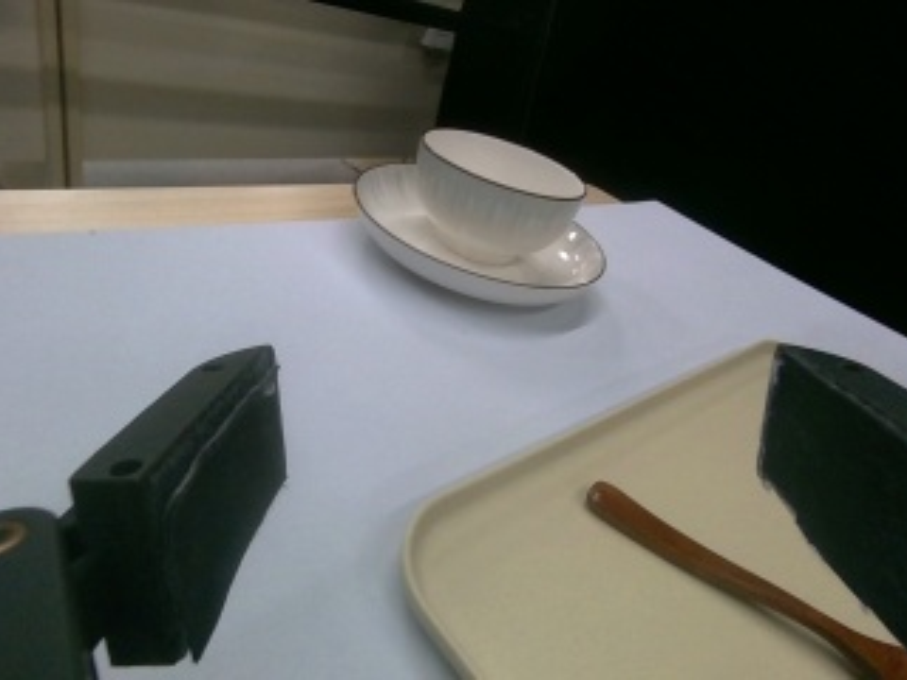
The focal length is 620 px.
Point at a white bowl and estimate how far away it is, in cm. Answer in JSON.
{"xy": [500, 194], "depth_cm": 36.1}
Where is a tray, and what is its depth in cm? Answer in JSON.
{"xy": [548, 602], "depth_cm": 21.1}
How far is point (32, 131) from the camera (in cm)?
123.5
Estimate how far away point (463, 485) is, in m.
0.232
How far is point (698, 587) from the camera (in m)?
0.239
